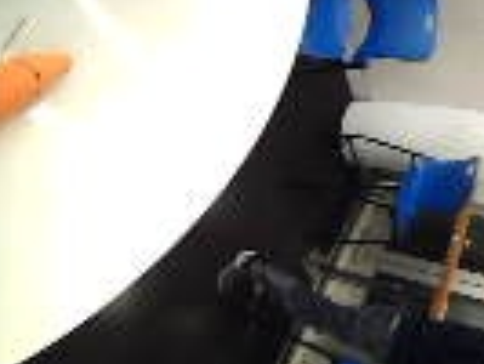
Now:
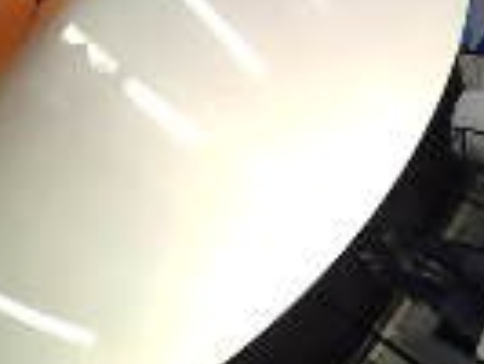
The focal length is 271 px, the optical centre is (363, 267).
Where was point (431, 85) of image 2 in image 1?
[265, 93]
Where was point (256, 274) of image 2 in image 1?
[129, 229]
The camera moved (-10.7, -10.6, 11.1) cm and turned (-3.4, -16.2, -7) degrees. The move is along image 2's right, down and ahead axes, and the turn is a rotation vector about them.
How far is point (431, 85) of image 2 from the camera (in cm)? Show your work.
Match in image 1: (265, 93)
Lens distortion: too large to triangulate
Estimated depth ~ 32.0 cm
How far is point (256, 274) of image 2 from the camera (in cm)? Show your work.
Match in image 1: (129, 229)
Lens distortion: too large to triangulate
Estimated depth ~ 23.9 cm
